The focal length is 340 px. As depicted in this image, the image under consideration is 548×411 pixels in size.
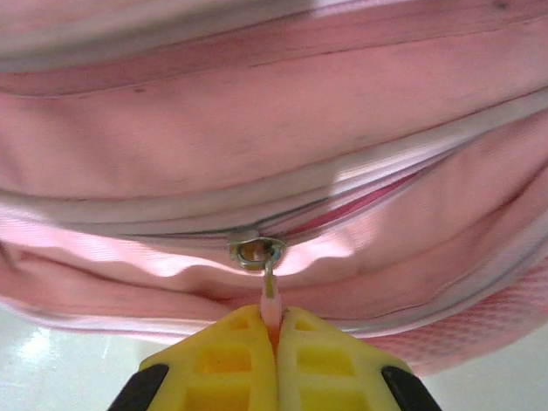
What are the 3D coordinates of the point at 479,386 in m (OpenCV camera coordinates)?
(0.112, 0.098, 0.186)

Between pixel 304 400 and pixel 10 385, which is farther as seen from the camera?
pixel 10 385

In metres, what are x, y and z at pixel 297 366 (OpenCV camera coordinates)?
(0.005, 0.031, 0.066)

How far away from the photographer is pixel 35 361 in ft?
0.678

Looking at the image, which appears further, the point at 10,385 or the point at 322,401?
the point at 10,385

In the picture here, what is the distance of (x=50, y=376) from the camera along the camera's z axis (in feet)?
0.677

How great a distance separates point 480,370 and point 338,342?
0.529 ft

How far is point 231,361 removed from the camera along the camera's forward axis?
0.242 feet

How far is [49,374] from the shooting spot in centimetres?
20.6

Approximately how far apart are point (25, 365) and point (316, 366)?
21.9cm

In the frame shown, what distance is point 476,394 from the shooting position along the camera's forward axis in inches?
7.35

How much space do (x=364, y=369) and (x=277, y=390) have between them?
0.017m

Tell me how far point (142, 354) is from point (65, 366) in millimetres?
51

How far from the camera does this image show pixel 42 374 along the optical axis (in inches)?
8.14

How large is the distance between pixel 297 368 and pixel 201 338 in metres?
0.023

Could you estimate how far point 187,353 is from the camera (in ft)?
0.227

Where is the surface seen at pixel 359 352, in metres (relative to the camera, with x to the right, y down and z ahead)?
(0.018, 0.030, 0.070)

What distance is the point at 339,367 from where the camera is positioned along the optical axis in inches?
2.86

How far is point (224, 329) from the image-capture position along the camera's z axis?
7.8 centimetres

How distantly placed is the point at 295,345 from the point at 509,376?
0.584ft
